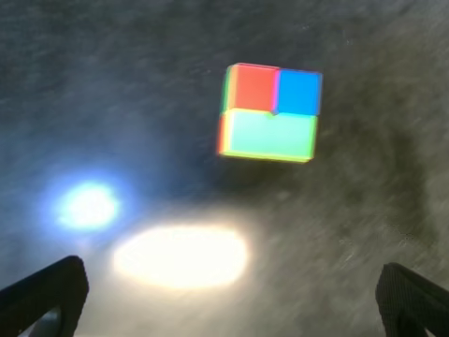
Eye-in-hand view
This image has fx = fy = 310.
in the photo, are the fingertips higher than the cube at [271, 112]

No.

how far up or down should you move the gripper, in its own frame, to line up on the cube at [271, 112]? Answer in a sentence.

It's 2.2 centimetres up in the gripper's frame.

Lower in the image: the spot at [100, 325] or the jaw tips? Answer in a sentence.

In the image, the spot at [100, 325] appears lower than the jaw tips.

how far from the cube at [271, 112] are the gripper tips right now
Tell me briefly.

Approximately 9.8 centimetres.

